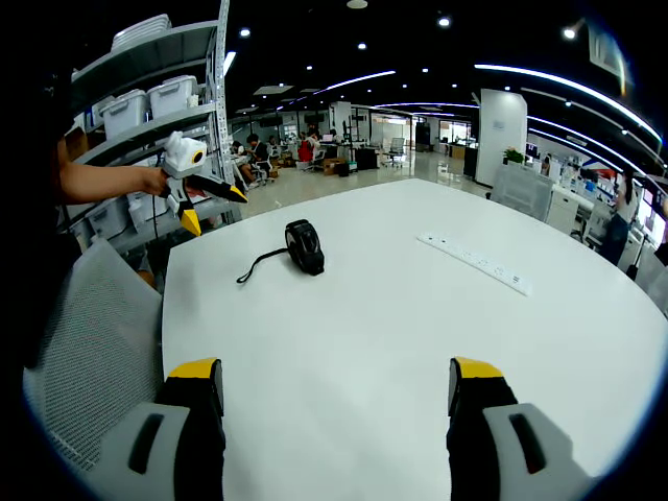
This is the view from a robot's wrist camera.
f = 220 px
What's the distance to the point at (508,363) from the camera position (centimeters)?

approx. 20.7 cm

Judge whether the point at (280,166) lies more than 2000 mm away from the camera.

yes

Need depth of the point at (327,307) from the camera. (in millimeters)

approx. 333 mm

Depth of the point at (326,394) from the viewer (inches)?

approx. 8.3 in

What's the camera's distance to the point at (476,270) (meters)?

approx. 0.389 m

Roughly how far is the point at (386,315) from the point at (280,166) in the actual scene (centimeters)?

approx. 606.4 cm

